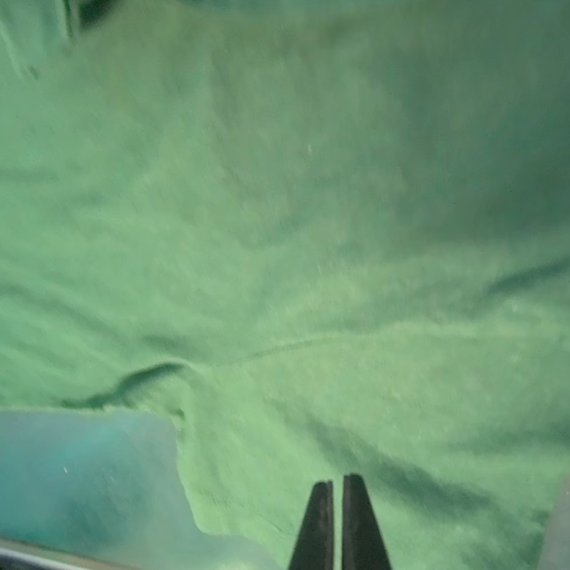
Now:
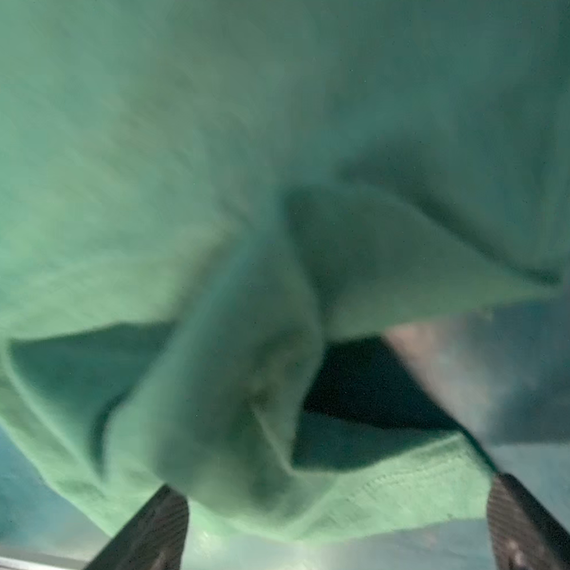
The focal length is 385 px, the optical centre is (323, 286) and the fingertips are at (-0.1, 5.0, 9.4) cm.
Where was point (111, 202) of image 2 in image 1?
[350, 302]
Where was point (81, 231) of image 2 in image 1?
[322, 317]
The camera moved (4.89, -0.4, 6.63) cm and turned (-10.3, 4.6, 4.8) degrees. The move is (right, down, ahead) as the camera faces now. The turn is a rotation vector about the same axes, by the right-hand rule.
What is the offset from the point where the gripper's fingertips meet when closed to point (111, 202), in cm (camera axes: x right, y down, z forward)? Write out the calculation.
Same point in image 1: (350, 302)
Lens distortion: small
Without the rotation = (350, 302) rotated by (10.3, -4.6, -4.8) degrees = (317, 231)
Shift in x = 317 − 111 = 206 px
Pixels from centre = 317 − 323 = -6 px
Depth = (focal length × move right − pixels from centre × move ahead) / shift = (385 × 4.89 − (-6) × 6.63) / 206 = (1882.65 − (-39.78)) / 206 = 1922.43 / 206 = 9.3 cm
Right of the camera = (x − centre x) × depth / focal length = (111 − 323) × 9.3 / 385 = -5.1 cm
Down from the camera = (y − centre y) × depth / focal length = (202 − 286) × 9.3 / 385 = -2.0 cm
Offset = (right, down, depth) − fingertips = (-5.1, -2.0, 9.3) − (-0.1, 5.0, 9.4) = (-5.0, -7.0, -0.1) cm
Between the fingers? no
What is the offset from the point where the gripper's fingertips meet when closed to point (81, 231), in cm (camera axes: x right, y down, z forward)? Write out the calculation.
Same point in image 1: (322, 317)
Lens distortion: small
Without the rotation = (322, 317) rotated by (10.3, -4.6, -4.8) degrees = (291, 249)
Shift in x = 291 − 81 = 210 px
Pixels from centre = 291 − 323 = -32 px
Depth = (focal length × move right − pixels from centre × move ahead) / shift = (385 × 4.89 − (-32) × 6.63) / 210 = (1882.65 − (-212.16)) / 210 = 2094.81 / 210 = 10.0 cm
Right of the camera = (x − centre x) × depth / focal length = (81 − 323) × 10.0 / 385 = -6.3 cm
Down from the camera = (y − centre y) × depth / focal length = (231 − 286) × 10.0 / 385 = -1.4 cm
Offset = (right, down, depth) − fingertips = (-6.3, -1.4, 10.0) − (-0.1, 5.0, 9.4) = (-6.2, -6.4, 0.6) cm
Between the fingers? no
